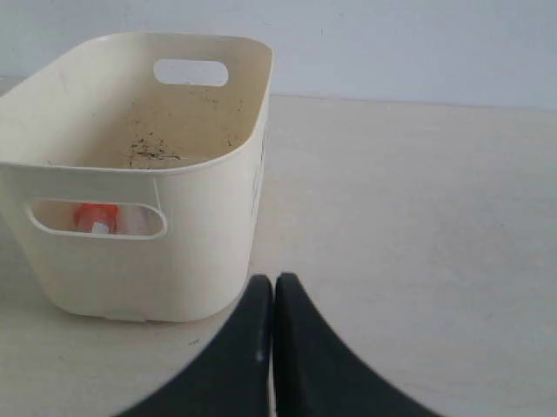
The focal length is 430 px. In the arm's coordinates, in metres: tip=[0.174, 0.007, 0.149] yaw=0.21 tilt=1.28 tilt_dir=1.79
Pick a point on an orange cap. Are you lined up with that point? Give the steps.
Orange cap: pixel (94, 216)
Where the gripper would land if lowered straight down: below the image
Error right in the image ≈ -0.165 m
Error up in the image ≈ 0.224 m
Image right, in the arm's axes = (cos(yaw), sin(yaw)) = (cos(0.21), sin(0.21)) = (0.978, 0.208)
Image up, in the arm's axes = (-sin(yaw), cos(yaw)) = (-0.208, 0.978)
Move = error right × image right + error up × image up = -0.165 × (0.978, 0.208) + 0.224 × (-0.208, 0.978) = (-0.208, 0.185) m
Goal = tip + move = (0.174, 0.007) + (-0.208, 0.185) = (-0.034, 0.192) m
Length of the move = √((-0.208)² + 0.185²) = 0.278 m
Lined up (within 0.02 m)? 0.278 ≥ 0.02, so no
